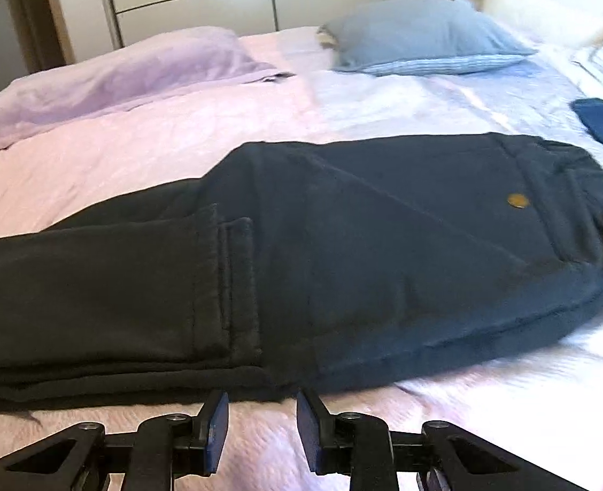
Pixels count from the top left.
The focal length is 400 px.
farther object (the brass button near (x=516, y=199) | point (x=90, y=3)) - Point (x=90, y=3).
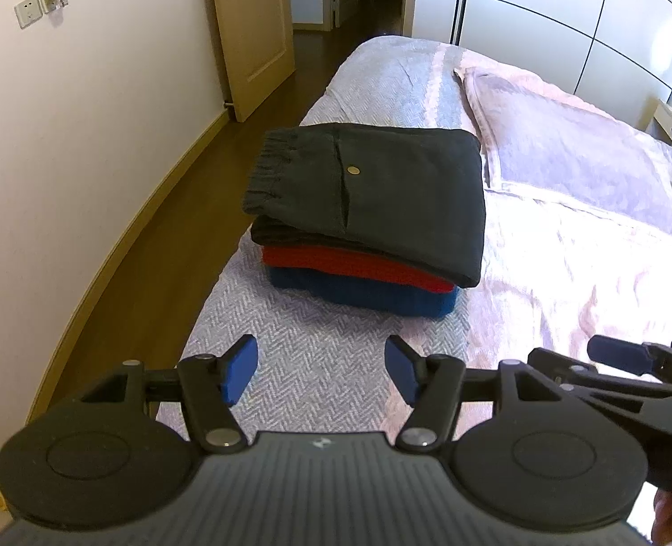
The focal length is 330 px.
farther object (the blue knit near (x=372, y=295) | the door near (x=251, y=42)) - The door.
